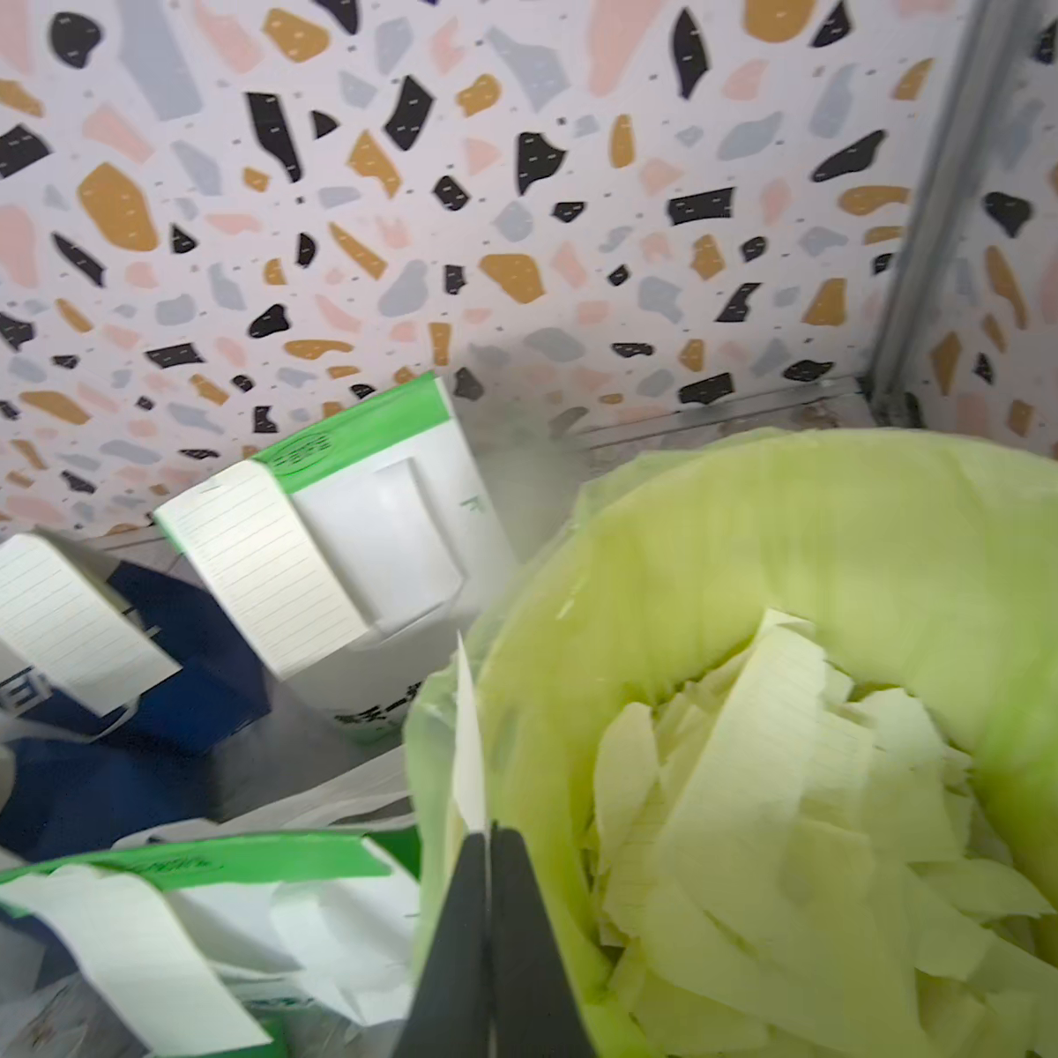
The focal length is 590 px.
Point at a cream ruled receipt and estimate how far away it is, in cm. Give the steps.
Position in the image: (232, 523)
Edges: (204, 481), (320, 657)
Span in pixels = sqrt((320 - 204)^2 + (657 - 481)^2) = 211 px
True span: about 13.3 cm
Distance from the camera = focal length * true span / span in pixels = 590 * 13.3 / 211 = 37.2 cm
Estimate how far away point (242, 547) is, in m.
0.380
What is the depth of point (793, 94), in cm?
41.3
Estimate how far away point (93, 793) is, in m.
0.419
